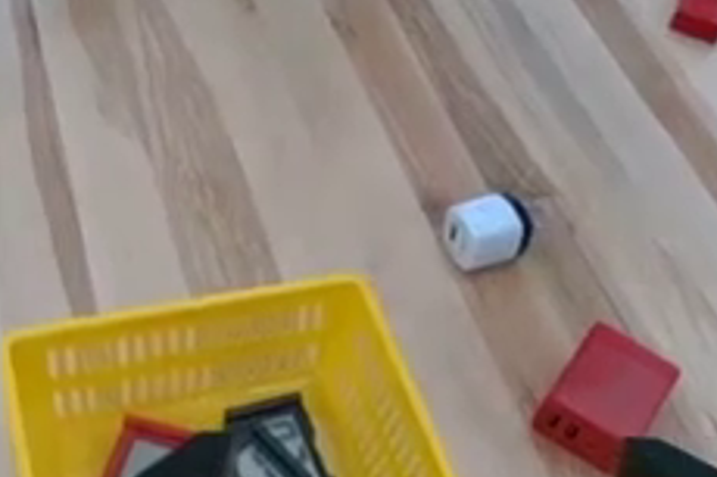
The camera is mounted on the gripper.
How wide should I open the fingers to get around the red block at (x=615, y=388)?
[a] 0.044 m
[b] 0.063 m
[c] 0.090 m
[a] 0.044 m
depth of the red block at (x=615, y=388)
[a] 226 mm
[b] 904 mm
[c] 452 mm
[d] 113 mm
[c] 452 mm
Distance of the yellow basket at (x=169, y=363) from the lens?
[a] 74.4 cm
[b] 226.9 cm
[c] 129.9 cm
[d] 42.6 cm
[d] 42.6 cm
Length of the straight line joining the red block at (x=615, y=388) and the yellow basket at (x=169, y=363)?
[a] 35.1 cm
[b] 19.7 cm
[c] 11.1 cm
[b] 19.7 cm
